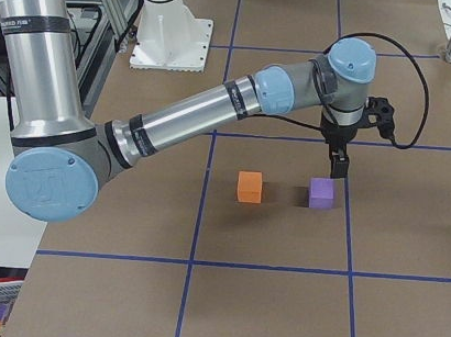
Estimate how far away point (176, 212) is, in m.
1.100
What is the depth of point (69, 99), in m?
0.595
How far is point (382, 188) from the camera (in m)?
1.147
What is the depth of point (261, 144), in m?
1.228
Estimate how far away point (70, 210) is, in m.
0.588
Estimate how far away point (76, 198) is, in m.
0.583
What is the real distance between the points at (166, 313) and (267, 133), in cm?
58.0
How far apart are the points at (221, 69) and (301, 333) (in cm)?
88.2
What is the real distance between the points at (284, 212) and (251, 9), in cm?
90.1
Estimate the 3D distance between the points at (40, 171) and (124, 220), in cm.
55.1
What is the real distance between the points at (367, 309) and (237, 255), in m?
0.340
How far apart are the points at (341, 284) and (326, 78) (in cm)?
56.7
